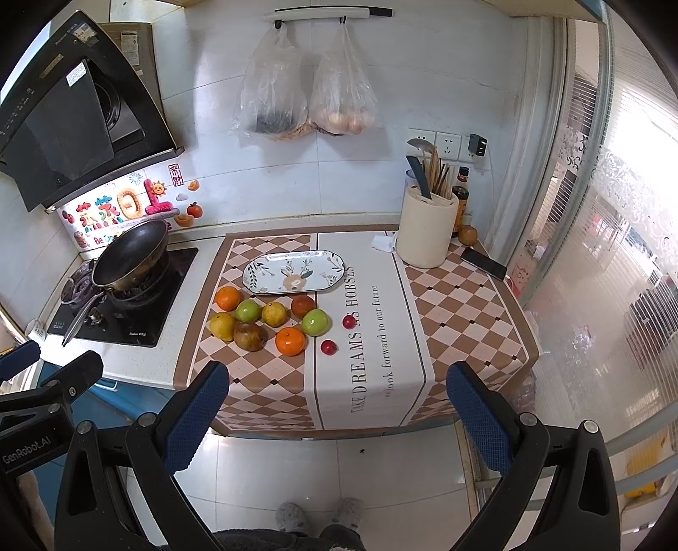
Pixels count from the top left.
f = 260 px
the point at (368, 281) range from camera:
68.1 centimeters
the point at (549, 333) / the point at (261, 506) distance:
130.7 centimeters
distant one of the point at (221, 192), the point at (185, 423):
the point at (221, 192)
the point at (213, 476) depth from viewpoint:
90.5 centimeters
